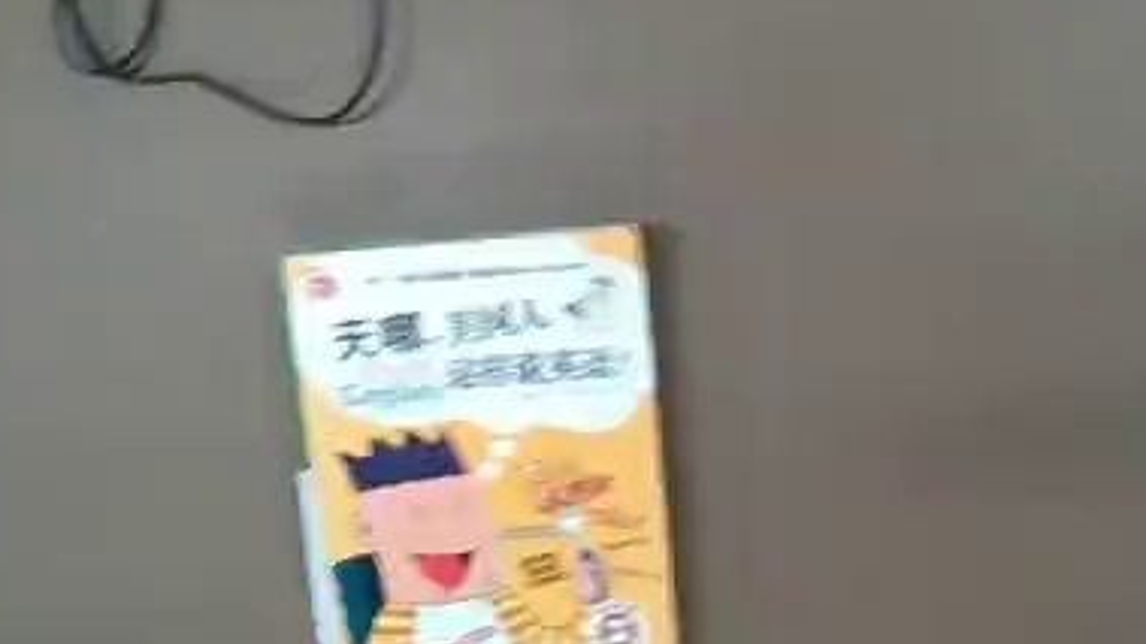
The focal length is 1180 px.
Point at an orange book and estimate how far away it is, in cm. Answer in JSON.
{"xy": [482, 482], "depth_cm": 58.7}
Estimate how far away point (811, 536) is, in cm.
60.5
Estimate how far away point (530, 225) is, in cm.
59.2
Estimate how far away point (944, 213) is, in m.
0.57
